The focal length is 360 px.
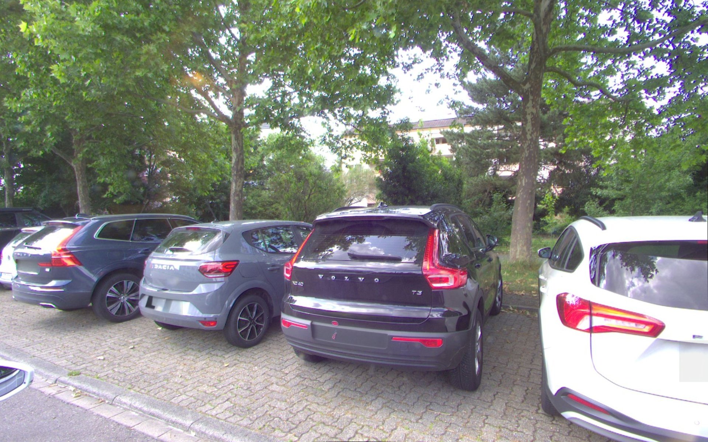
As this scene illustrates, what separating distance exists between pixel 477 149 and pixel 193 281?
904 inches

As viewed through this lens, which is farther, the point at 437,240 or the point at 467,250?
the point at 467,250

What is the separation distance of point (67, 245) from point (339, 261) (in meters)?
4.57

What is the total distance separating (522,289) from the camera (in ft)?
22.8

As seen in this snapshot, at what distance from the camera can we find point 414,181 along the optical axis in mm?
14715

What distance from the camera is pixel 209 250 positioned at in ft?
14.0

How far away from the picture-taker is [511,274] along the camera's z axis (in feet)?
26.7

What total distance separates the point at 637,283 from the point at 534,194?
713 centimetres

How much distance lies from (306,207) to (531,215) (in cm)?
1379

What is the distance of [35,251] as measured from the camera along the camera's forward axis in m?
5.23

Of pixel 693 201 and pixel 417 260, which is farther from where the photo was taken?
pixel 693 201

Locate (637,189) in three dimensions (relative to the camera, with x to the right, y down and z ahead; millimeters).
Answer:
(11556, -1506, 14781)

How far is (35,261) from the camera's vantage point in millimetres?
5227

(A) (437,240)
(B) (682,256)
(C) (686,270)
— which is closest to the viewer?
(B) (682,256)

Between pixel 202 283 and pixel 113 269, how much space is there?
7.93 ft

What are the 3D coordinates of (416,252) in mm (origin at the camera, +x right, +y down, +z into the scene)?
(499, 193, 2902)

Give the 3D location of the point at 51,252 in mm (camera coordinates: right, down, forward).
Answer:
(-4168, 325, 4987)

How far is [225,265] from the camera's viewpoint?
4.18 m

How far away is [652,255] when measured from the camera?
6.80 feet

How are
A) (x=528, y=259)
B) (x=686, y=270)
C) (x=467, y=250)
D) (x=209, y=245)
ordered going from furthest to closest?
(x=528, y=259), (x=209, y=245), (x=467, y=250), (x=686, y=270)

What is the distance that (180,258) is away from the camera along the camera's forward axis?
4.22 meters

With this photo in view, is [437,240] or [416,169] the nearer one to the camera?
[437,240]

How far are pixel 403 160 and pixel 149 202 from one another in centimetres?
2241
